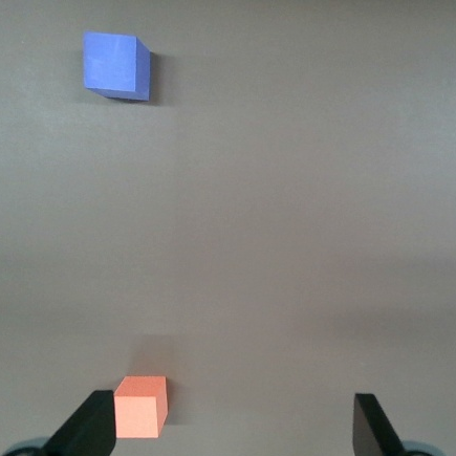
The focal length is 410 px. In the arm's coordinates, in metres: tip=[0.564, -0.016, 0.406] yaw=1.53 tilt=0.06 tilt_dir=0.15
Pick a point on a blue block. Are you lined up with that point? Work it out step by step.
Blue block: at (116, 60)
Where the gripper would land: (250, 244)
Error right in the image ~ -0.146 m
Error up in the image ~ 0.225 m
Image right, in the arm's axes = (cos(yaw), sin(yaw)) = (cos(1.53), sin(1.53)) = (0.041, 0.999)
Image up, in the arm's axes = (-sin(yaw), cos(yaw)) = (-0.999, 0.041)
Move = error right * image right + error up * image up = -0.146 * (0.041, 0.999) + 0.225 * (-0.999, 0.041) = (-0.231, -0.137) m
Target = tip + move = (0.564, -0.016) + (-0.231, -0.137) = (0.333, -0.153) m
Distance to move = sqrt((-0.231)**2 + (-0.137)**2) = 0.269 m
Lined up (within 0.02 m)? 0.269 >= 0.02, so no
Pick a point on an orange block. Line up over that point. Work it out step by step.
Orange block: at (142, 408)
Where the gripper would land: (250, 244)
Error right in the image ~ -0.151 m
Error up in the image ~ -0.212 m
Image right, in the arm's axes = (cos(yaw), sin(yaw)) = (cos(1.53), sin(1.53)) = (0.041, 0.999)
Image up, in the arm's axes = (-sin(yaw), cos(yaw)) = (-0.999, 0.041)
Move = error right * image right + error up * image up = -0.151 * (0.041, 0.999) + (-0.212) * (-0.999, 0.041) = (0.206, -0.160) m
Target = tip + move = (0.564, -0.016) + (0.206, -0.160) = (0.770, -0.176) m
Distance to move = sqrt(0.206**2 + (-0.160)**2) = 0.261 m
Lined up before moving (within 0.02 m)? 0.261 >= 0.02, so no
